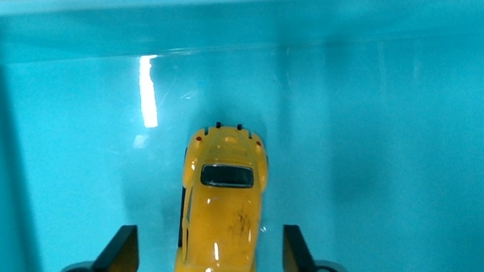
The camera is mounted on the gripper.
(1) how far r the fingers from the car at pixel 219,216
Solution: 0.020 meters
